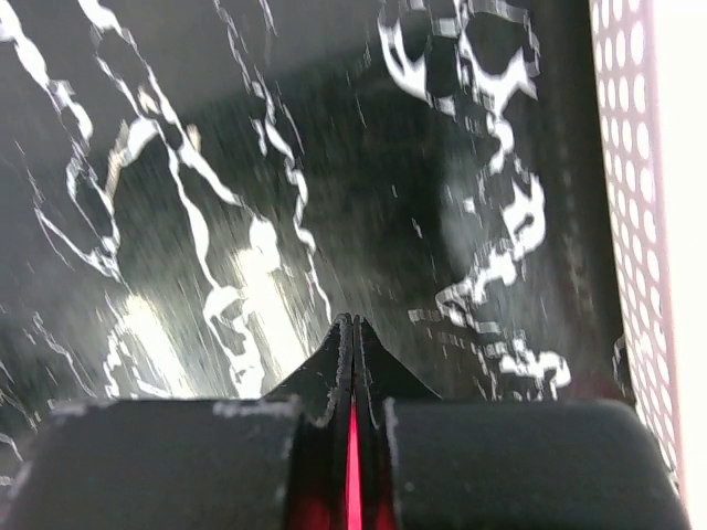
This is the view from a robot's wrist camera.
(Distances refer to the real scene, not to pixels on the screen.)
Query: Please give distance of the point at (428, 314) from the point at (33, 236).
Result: I'd say 176 mm.
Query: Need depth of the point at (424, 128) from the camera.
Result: 162 mm.
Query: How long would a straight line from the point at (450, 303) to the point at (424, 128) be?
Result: They're about 72 mm apart.
